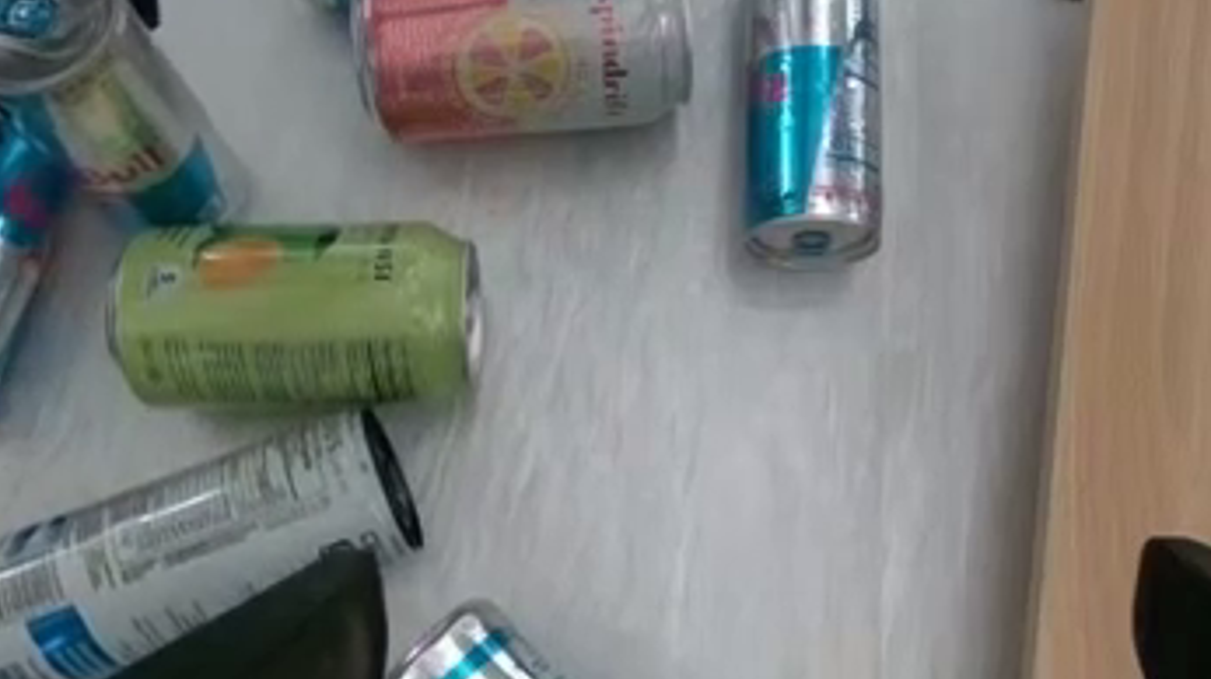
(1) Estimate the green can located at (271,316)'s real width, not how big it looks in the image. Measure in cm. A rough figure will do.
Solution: Around 6 centimetres, I'd say.
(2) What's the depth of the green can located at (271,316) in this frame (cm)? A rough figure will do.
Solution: Approximately 38 centimetres.
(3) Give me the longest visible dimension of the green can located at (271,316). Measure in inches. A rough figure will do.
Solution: Estimated 5 inches.
